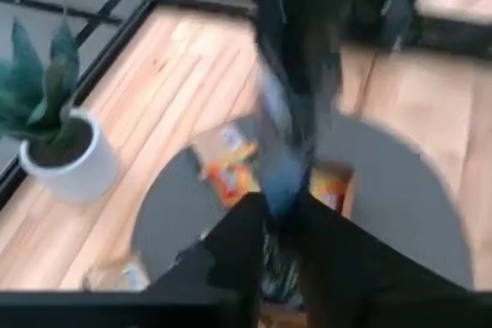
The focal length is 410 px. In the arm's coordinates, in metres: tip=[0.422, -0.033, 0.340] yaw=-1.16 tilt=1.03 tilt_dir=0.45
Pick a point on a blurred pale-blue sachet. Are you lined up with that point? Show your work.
Blurred pale-blue sachet: at (276, 158)
Where the gripper would land if it went straight down: (279, 213)
Gap right in the picture ≈ 0.000 m
Gap up in the picture ≈ 0.000 m
Picture right, in the arm's axes = (cos(yaw), sin(yaw)) = (cos(-1.16), sin(-1.16)) = (0.399, -0.917)
Picture up, in the arm's axes = (-sin(yaw), cos(yaw)) = (0.917, 0.399)
Move = gap right × picture right + gap up × picture up = 0.000 × (0.399, -0.917) + 0.000 × (0.917, 0.399) = (0.000, 0.000) m
Goal = tip + move = (0.422, -0.033) + (0.000, 0.000) = (0.422, -0.033) m
Length of the move = √(0.000² + 0.000²) = 0.000 m
Lined up (within 0.02 m)? 0.000 < 0.02, so yes
